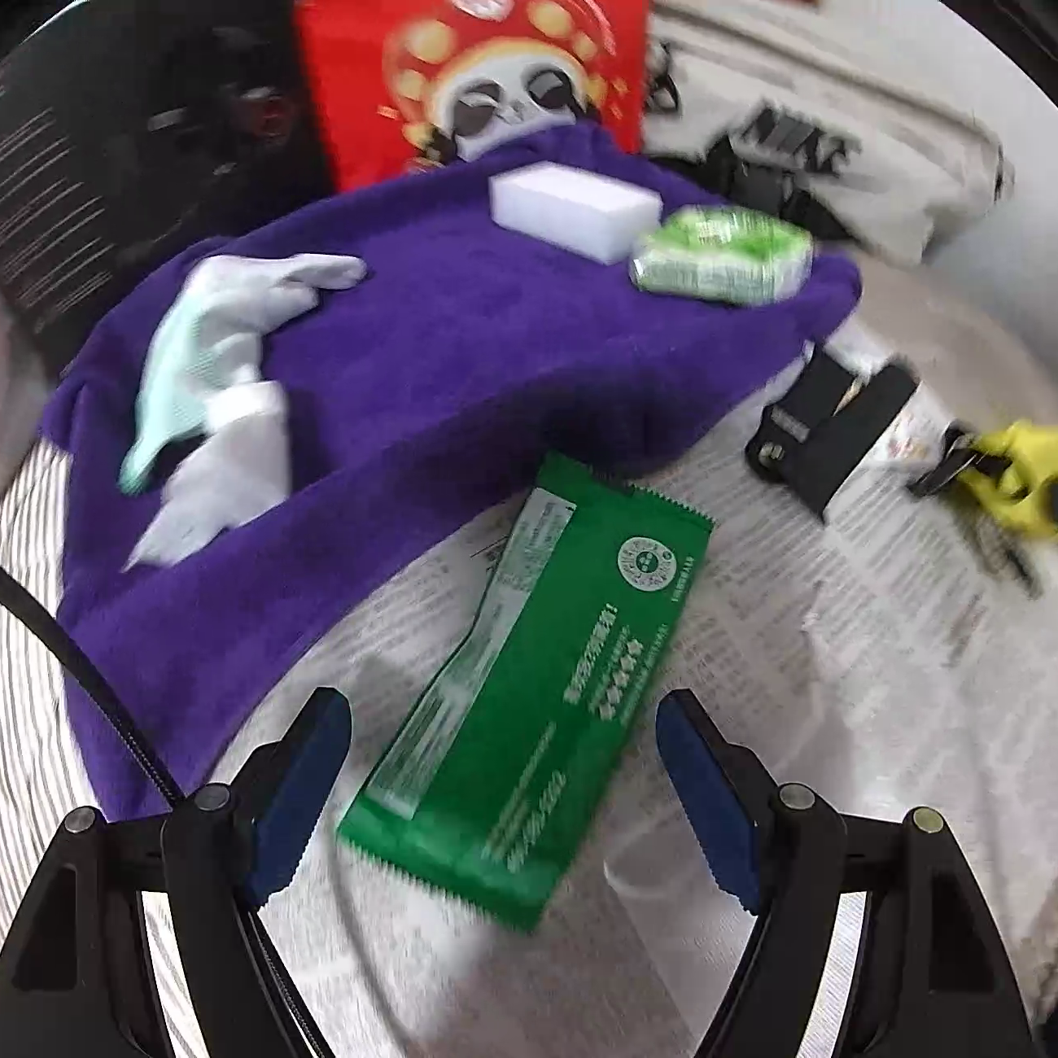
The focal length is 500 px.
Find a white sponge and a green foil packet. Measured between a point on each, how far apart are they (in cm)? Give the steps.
White sponge: pixel (574, 208), depth ≈ 19.9 cm
Green foil packet: pixel (537, 692), depth ≈ 12.5 cm
Gap across the image ≈ 20.9 cm
Depth gap = 19.9 - 12.5 = 7.4 cm
Distance = √(gap across the image² + depth gap²) = √(20.9² + 7.4²) = 22.2 cm
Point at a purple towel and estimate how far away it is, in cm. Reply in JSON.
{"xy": [472, 367], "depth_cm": 18.0}
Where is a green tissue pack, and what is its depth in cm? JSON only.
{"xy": [724, 253], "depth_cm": 16.4}
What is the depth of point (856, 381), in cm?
17.7
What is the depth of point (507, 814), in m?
0.11
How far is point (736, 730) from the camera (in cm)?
12.0
